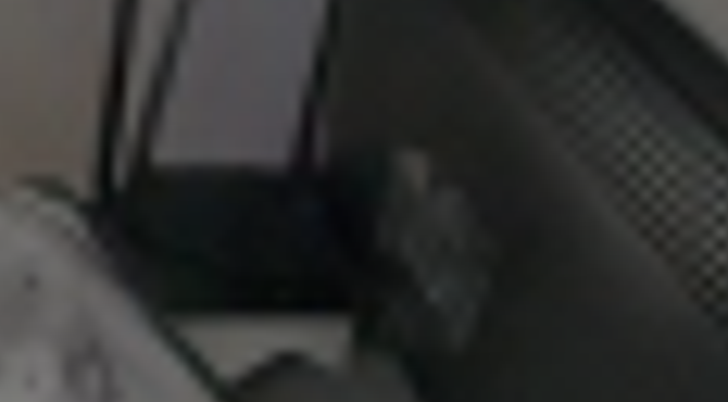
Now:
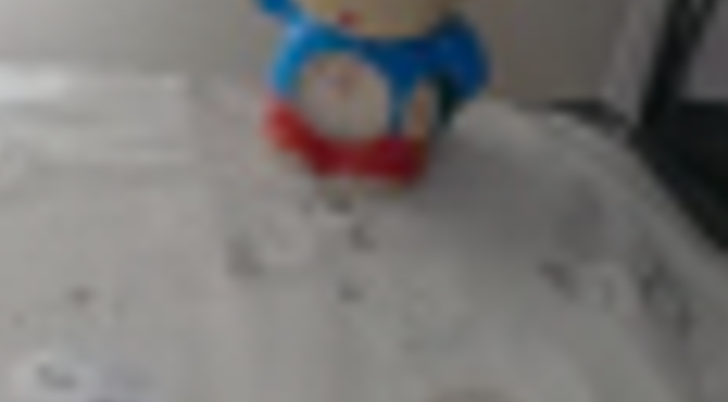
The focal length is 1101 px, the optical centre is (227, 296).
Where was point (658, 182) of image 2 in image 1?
[107, 255]
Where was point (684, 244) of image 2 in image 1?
[123, 318]
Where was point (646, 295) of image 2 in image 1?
[71, 374]
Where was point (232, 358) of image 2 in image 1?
out of view
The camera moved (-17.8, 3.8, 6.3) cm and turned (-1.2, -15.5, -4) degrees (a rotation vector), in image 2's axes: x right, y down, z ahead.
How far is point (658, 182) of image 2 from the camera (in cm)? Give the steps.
In image 1: (107, 255)
Lens distortion: too large to triangulate
Depth by eye ~ 77.7 cm
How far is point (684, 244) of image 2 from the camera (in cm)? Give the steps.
In image 1: (123, 318)
Lens distortion: too large to triangulate
Depth by eye ~ 72.6 cm
